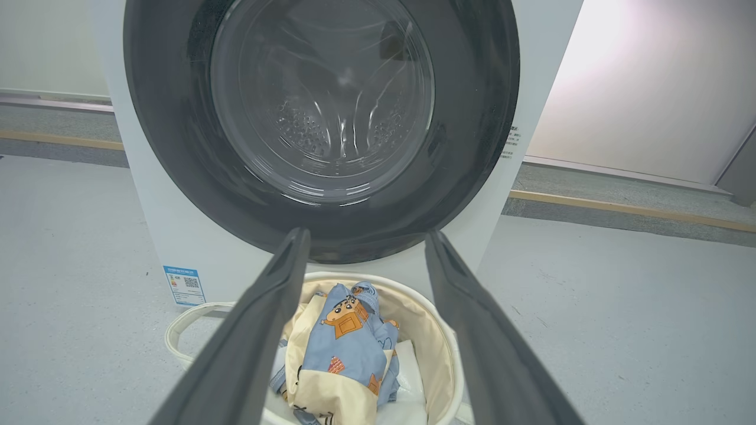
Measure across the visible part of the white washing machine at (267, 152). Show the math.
Real size ≈ 59.4 cm
Edge pixels: (126, 152), (524, 152)
Size in pixels = 524 − 126 = 398 px
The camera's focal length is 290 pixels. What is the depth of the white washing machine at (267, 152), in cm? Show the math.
Distance = focal length × real size / size in pixels = 290 × 59.4 / 398 = 43.3 cm
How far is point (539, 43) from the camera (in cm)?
35.1
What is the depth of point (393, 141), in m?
0.43
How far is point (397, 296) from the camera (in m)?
0.50
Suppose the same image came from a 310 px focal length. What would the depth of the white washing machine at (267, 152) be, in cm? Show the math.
Distance = focal length × real size / size in pixels = 310 × 59.4 / 398 = 46.3 cm
